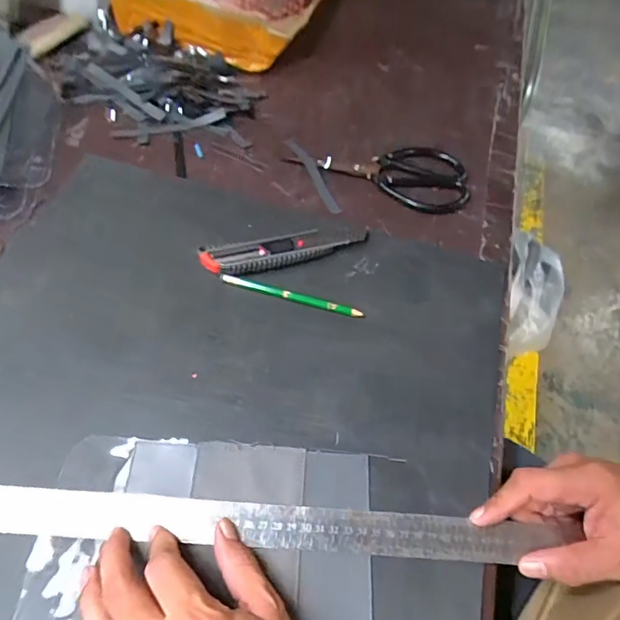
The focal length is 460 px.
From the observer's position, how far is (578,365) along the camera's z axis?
1352 mm

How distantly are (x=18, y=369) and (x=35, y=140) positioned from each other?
29.0 centimetres

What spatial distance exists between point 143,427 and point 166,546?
0.323ft

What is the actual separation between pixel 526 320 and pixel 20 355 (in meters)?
1.138

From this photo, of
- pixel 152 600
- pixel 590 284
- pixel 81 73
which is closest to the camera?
pixel 152 600

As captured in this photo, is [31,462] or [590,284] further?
[590,284]

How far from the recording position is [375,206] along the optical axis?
516mm

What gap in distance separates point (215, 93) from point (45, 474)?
0.517 metres

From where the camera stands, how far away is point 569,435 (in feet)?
4.032

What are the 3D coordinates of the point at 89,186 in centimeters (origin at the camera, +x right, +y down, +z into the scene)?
(-24.6, -13.8, 51.3)

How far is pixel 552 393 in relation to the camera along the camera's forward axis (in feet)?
4.248

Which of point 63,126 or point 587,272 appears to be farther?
point 587,272

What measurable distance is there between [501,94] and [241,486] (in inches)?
26.09

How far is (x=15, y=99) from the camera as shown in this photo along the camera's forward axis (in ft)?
1.760

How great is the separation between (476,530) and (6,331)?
0.411m

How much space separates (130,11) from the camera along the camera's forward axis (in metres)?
0.658

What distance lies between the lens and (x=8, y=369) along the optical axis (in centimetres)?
37.7

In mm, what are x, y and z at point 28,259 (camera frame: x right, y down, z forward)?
(-273, -49, 447)

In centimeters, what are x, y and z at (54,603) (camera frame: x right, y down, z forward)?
(-16.0, 18.3, 28.8)

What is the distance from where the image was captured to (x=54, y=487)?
32.6cm

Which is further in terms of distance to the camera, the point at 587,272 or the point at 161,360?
the point at 587,272

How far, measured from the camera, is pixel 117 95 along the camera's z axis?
60.4cm

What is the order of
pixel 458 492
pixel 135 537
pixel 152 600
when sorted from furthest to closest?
pixel 458 492 > pixel 135 537 > pixel 152 600
